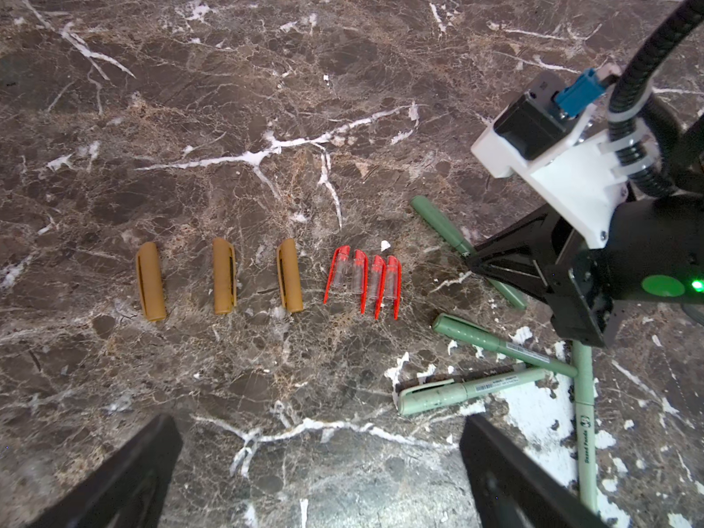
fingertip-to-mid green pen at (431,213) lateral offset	right by 113 millimetres
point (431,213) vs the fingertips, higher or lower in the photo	higher
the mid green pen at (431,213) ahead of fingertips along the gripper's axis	213 millimetres
